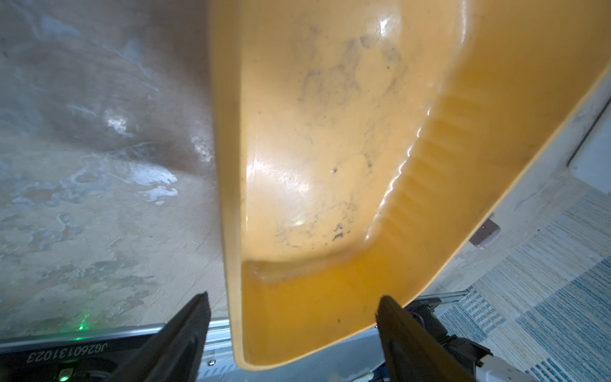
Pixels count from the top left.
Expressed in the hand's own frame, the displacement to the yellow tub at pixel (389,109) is 6.0 centimeters right, 6.7 centimeters up and 8.4 centimeters forward.
